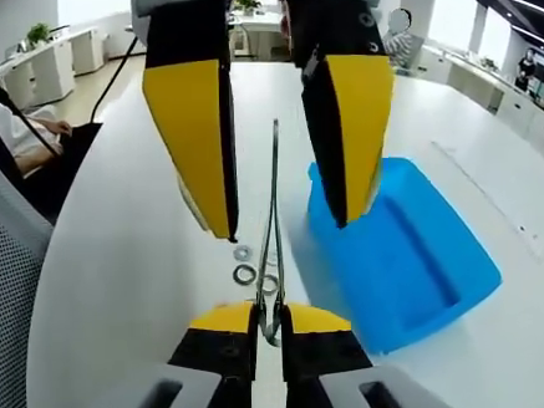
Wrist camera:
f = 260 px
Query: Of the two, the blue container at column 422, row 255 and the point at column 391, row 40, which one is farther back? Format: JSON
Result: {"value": "point at column 391, row 40"}
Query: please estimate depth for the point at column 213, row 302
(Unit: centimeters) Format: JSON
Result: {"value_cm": 18.4}
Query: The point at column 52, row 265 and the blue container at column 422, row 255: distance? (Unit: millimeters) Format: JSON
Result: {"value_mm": 352}
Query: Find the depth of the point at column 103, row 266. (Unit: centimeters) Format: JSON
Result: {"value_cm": 18.9}
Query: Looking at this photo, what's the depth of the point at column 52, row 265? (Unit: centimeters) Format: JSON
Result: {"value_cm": 17.6}
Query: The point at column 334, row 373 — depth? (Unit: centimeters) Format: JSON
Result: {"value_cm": 6.0}
